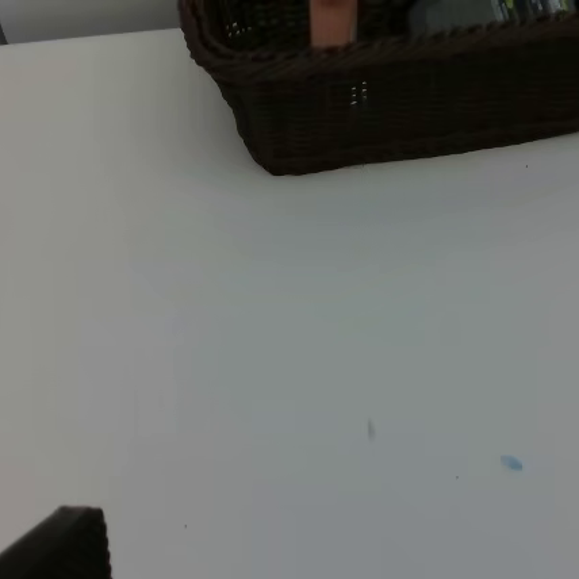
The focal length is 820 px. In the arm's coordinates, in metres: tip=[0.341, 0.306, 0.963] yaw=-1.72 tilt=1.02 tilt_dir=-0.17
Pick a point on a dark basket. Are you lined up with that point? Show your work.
Dark basket: pixel (433, 102)
Spot straight below the gripper: below the image
Gap right in the image ≈ 0.059 m
Gap up in the image ≈ 0.352 m
Image right, in the arm's axes = (cos(yaw), sin(yaw)) = (cos(-1.72), sin(-1.72)) = (-0.149, -0.989)
Image up, in the arm's axes = (-sin(yaw), cos(yaw)) = (0.989, -0.149)
Move = gap right · image right + gap up · image up = 0.059 · (-0.149, -0.989) + 0.352 · (0.989, -0.149) = (0.339, -0.111) m
Goal = tip + move = (0.341, 0.306) + (0.339, -0.111) = (0.680, 0.195) m
Length of the move = √(0.339² + (-0.111)²) = 0.357 m
Lined up (within 0.02 m)? 0.357 ≥ 0.02, so no
